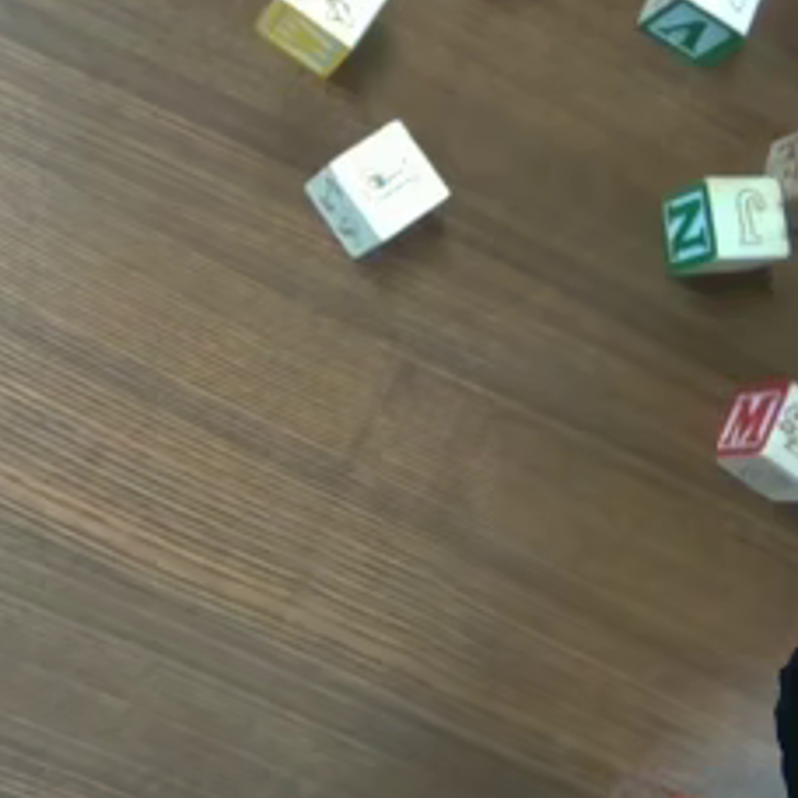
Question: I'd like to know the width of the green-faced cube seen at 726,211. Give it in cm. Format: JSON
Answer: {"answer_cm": 3.8}

